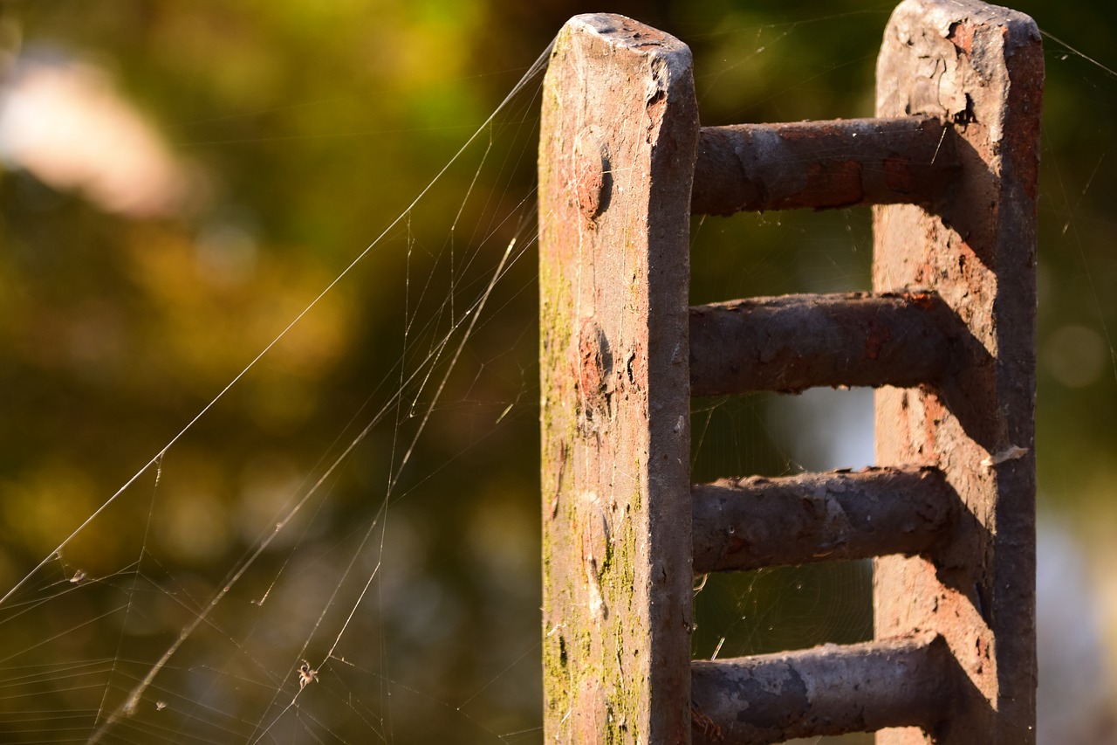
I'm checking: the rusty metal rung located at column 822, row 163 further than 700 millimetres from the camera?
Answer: No.
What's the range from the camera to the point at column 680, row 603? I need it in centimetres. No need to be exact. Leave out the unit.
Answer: 32
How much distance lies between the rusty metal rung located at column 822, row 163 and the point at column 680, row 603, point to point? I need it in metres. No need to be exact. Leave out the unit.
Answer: 0.11
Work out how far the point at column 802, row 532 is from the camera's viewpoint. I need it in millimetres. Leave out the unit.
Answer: 362
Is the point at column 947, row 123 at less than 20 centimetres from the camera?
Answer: No.
